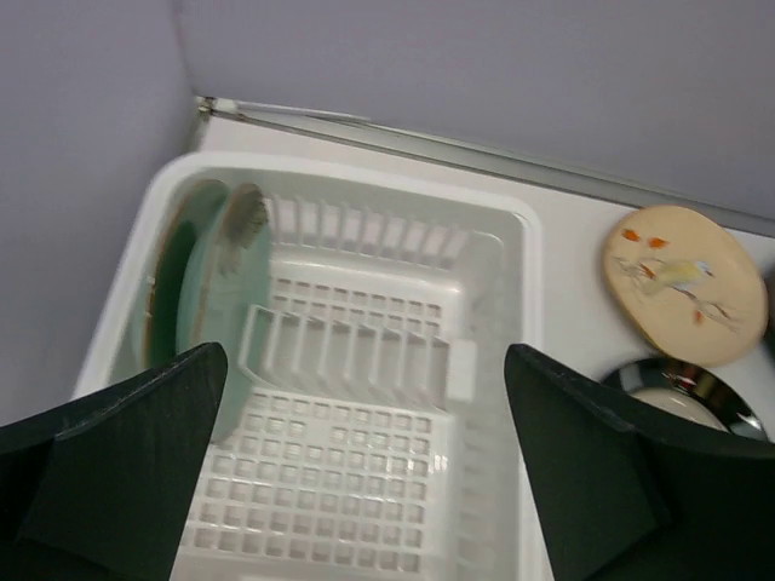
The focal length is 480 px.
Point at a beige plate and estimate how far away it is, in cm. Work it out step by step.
Location: (682, 277)
Endpoints: (632, 215), (743, 353)
Size in pixels = sqrt((743 - 632)^2 + (353 - 215)^2) = 177 px
Physical size: about 19.9 cm
Distance from the camera = focal length * physical size / size in pixels = 480 * 19.9 / 177 = 54.0 cm
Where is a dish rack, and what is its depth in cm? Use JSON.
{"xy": [367, 465], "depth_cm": 43.6}
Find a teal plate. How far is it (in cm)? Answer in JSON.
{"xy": [154, 314], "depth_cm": 29.3}
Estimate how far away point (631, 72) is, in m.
0.469
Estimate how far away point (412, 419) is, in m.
0.458
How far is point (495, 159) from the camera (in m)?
0.599
